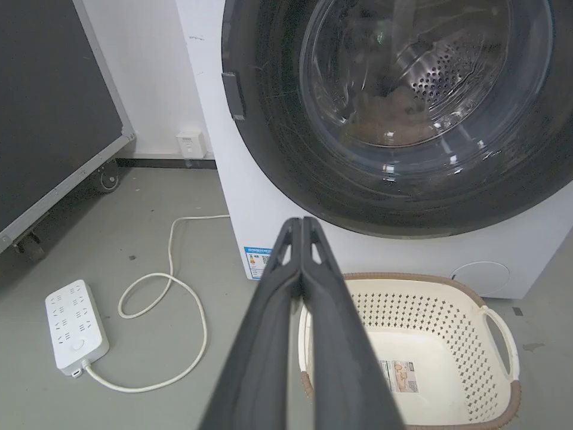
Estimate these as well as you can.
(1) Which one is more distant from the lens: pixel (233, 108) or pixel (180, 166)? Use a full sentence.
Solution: In terms of distance to the camera, between pixel (233, 108) and pixel (180, 166) the larger belongs to pixel (180, 166).
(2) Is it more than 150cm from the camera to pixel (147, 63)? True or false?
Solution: false
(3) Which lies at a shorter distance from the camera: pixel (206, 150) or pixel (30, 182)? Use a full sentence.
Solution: When pixel (206, 150) and pixel (30, 182) are compared by distance to the camera, the closer is pixel (30, 182).
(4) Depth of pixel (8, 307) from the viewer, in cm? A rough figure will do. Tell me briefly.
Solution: Pixel (8, 307) has a depth from the camera of 76cm.
